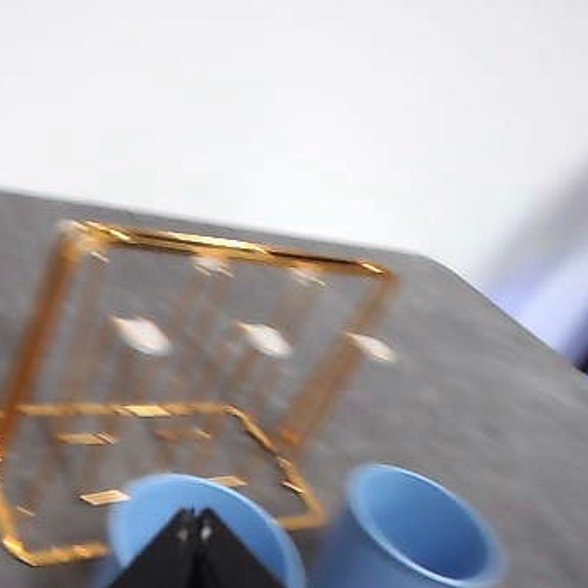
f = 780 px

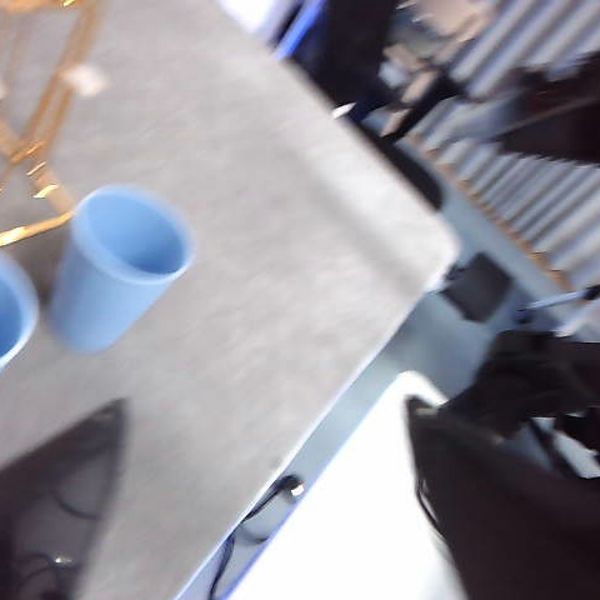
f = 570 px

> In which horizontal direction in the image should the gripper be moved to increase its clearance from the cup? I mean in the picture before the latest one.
left
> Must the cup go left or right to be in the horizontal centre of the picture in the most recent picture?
right
